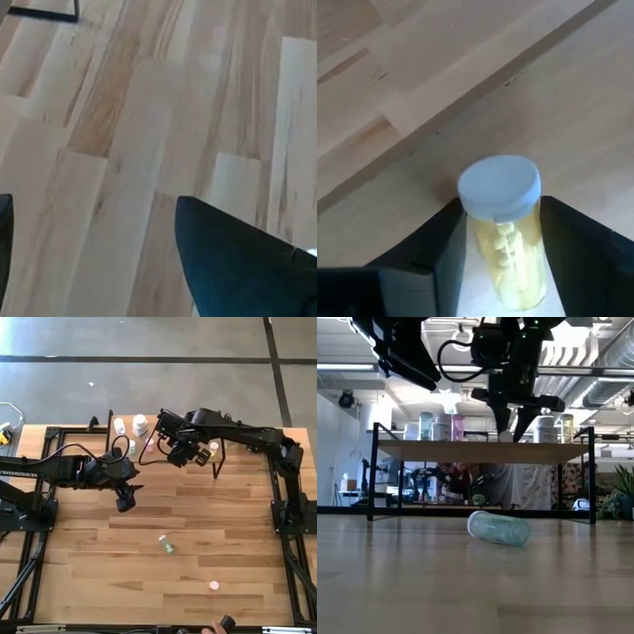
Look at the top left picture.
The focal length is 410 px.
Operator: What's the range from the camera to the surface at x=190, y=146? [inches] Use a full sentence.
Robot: Looking through the camera, the surface at x=190, y=146 is about 14.4 in away.
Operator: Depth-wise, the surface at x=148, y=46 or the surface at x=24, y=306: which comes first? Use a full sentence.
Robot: Of the surface at x=148, y=46 and the surface at x=24, y=306, the shallower in depth is the surface at x=24, y=306.
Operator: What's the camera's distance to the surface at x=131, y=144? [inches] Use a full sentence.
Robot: The surface at x=131, y=144 sits 14.3 in from the camera.
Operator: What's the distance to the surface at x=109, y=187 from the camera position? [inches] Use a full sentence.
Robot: From the viewpoint of this photo, the surface at x=109, y=187 is 13.5 in away.
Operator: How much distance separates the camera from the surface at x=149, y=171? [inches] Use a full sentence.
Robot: The surface at x=149, y=171 sits 13.9 in from the camera.
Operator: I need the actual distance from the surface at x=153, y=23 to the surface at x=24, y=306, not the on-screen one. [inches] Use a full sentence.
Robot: The distance from the surface at x=153, y=23 to the surface at x=24, y=306 is 11.9 in.
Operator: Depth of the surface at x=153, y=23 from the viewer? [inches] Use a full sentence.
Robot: The surface at x=153, y=23 is at a depth of 16.9 in.
